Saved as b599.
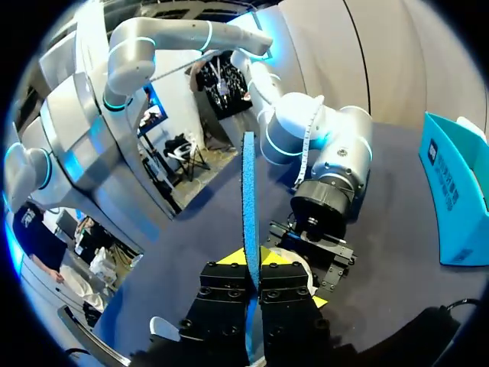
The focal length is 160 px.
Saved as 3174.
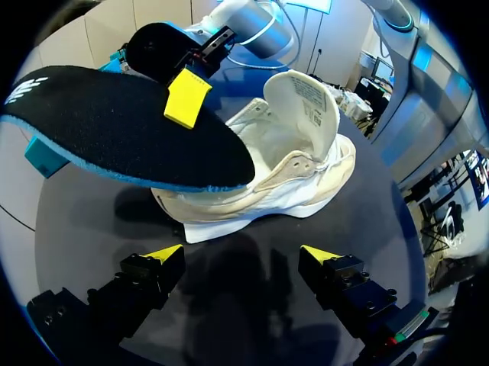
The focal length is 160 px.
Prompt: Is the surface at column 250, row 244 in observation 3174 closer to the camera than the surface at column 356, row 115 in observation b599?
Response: yes

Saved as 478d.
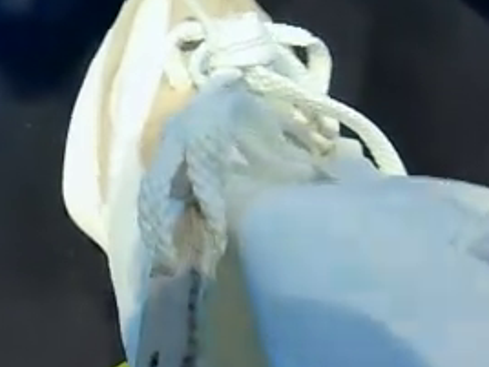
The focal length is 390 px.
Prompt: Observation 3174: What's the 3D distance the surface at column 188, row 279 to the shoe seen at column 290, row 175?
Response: 165 mm

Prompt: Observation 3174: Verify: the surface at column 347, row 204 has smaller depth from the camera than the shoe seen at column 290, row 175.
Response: no

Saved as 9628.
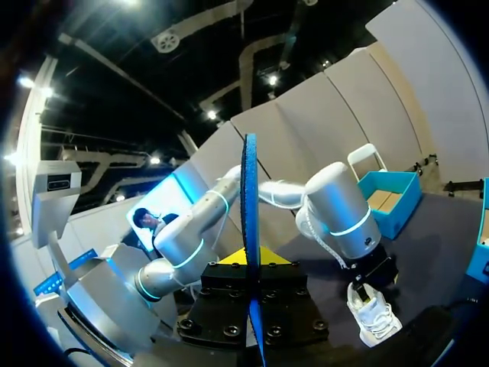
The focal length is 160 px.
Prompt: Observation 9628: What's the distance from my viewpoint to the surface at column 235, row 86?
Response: 4831 mm

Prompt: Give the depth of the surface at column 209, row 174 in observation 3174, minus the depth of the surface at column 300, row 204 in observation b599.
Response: -80 mm

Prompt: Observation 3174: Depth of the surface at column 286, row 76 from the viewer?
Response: 100 mm

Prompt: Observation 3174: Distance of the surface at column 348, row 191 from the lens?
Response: 235 mm

